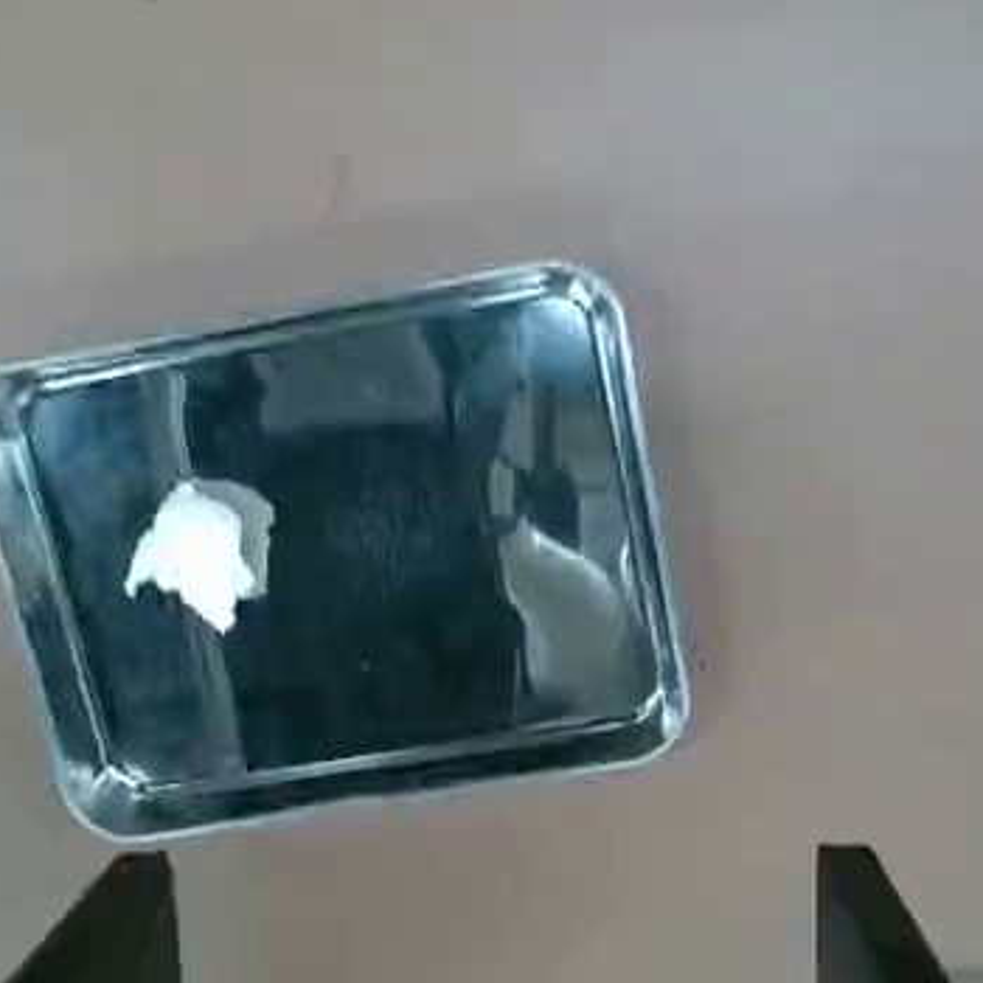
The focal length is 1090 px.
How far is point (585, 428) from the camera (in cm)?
42.7
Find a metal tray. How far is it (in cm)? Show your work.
Pixel: (464, 616)
Edges: (16, 611), (652, 502)
Span in the image = √((652 − 16)² + (611 − 502)²) = 645 px
True span ≈ 26.8 cm
Depth = focal length × true span ÷ span in the image = 1090 × 26.8 ÷ 645 = 45.3 cm
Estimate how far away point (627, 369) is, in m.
0.423
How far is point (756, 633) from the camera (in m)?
0.446
